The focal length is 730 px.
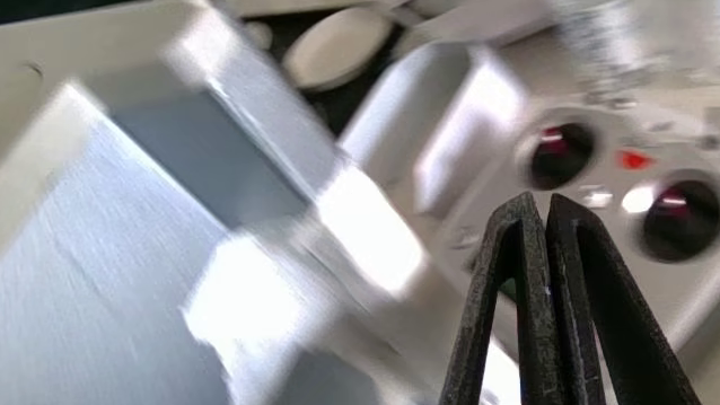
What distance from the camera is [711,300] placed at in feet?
1.004

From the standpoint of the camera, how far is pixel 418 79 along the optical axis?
52.9 cm

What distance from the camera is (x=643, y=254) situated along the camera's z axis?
0.333m

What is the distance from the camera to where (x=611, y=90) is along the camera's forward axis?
473 mm

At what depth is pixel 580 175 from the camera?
0.382 metres

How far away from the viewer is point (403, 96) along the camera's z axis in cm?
52.8

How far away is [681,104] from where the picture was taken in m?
0.439
